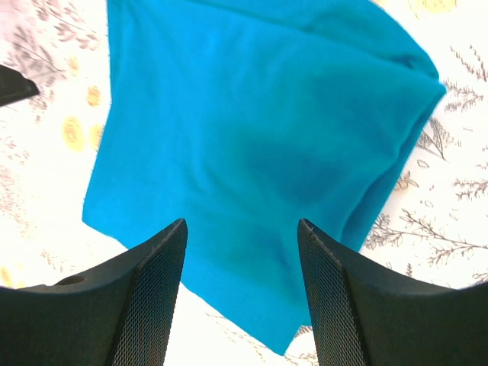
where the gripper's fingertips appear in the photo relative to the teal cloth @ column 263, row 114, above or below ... below
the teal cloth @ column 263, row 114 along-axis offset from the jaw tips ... 0.07 metres
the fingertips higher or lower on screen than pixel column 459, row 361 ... higher
